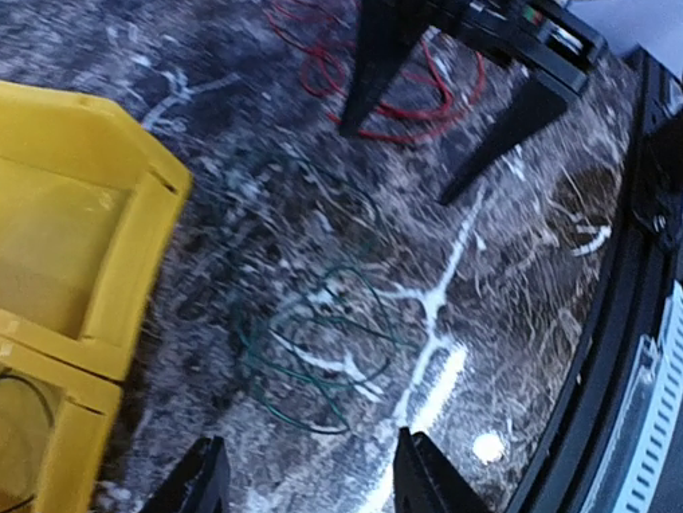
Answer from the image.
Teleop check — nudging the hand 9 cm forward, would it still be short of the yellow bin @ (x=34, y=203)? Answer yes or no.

yes

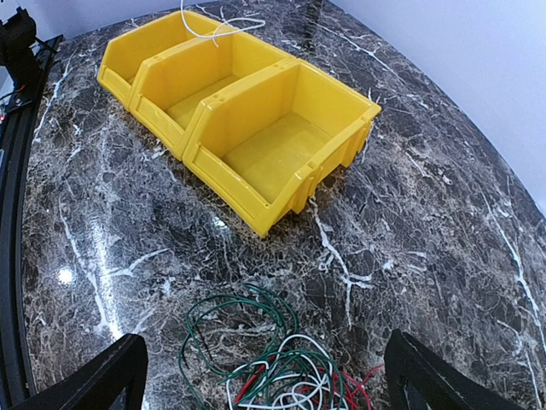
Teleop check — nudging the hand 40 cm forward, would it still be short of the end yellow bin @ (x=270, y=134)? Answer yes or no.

no

